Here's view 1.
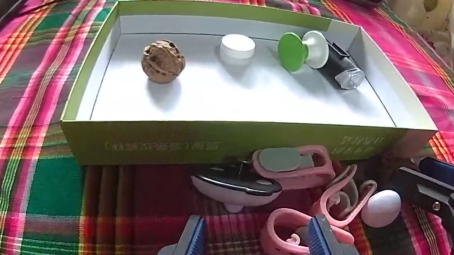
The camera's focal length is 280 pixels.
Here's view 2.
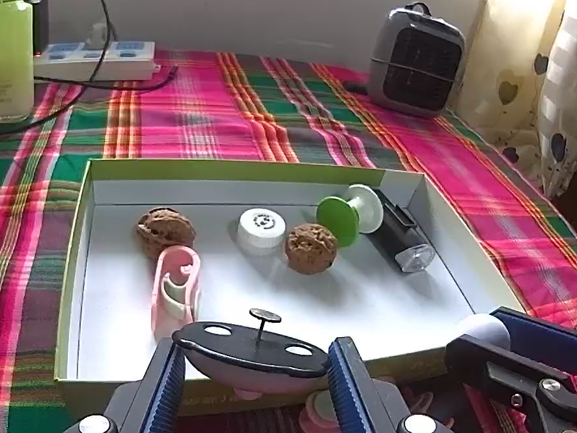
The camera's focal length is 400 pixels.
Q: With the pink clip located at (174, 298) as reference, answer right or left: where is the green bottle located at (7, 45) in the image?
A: left
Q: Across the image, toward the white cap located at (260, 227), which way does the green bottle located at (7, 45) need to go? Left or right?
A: right
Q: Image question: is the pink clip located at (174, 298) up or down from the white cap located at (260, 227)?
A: down
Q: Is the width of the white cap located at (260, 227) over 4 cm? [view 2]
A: no
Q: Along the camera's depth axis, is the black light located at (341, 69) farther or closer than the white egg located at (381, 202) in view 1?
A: farther
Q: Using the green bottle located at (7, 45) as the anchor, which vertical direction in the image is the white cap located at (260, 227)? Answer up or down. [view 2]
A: down
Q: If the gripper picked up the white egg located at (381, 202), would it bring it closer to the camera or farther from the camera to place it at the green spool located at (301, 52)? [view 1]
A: farther
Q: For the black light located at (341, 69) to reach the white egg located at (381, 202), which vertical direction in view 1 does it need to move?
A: down
